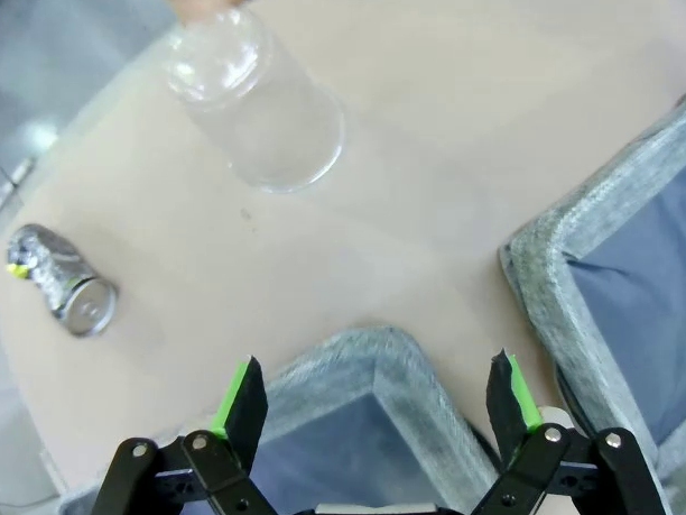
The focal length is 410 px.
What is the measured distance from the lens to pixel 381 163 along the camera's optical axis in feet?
0.870

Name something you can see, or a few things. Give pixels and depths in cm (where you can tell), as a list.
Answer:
- silver-dark can (58, 282): 25.6 cm
- upturned clear plastic cup (258, 104)

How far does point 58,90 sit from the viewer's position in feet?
4.313

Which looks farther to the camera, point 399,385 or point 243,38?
point 399,385

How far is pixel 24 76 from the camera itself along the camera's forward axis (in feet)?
3.765

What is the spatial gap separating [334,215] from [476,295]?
10.5cm

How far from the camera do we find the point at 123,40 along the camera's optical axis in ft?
4.278

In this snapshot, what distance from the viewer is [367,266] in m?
0.261

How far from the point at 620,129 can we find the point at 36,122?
201.1 centimetres

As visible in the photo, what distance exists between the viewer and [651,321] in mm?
215

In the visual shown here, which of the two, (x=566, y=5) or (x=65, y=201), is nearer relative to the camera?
(x=566, y=5)

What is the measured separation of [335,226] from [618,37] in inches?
10.94

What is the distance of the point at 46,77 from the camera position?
122.7cm

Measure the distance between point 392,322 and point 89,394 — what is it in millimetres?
267

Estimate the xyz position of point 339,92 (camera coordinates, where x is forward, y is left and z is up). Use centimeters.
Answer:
(27.5, 0.3, 11.8)

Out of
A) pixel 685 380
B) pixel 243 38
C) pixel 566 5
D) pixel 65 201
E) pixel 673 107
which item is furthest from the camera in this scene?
pixel 65 201

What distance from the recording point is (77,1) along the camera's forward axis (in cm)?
103.2

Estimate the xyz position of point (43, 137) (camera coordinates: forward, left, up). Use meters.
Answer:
(1.429, 1.357, 0.545)
